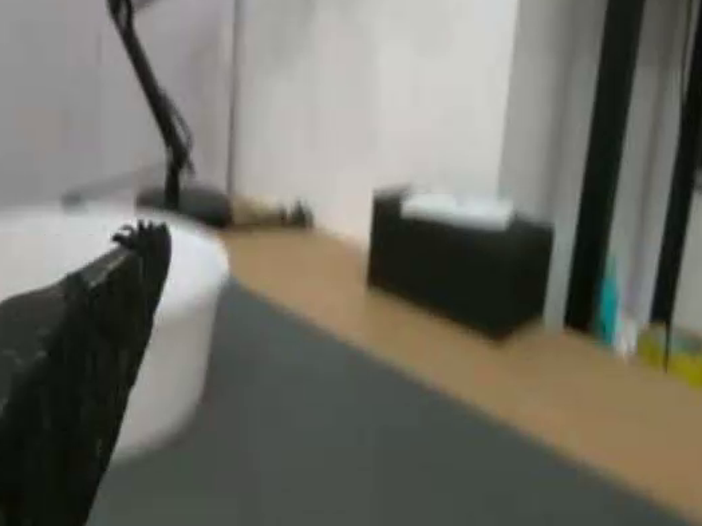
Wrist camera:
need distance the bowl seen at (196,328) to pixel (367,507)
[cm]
~16.0 centimetres
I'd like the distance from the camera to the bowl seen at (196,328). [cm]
~49.1 centimetres
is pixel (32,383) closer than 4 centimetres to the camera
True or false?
false
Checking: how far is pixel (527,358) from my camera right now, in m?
~0.726 metres
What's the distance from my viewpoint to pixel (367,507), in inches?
~18.5 inches
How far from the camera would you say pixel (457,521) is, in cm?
~46.8 centimetres
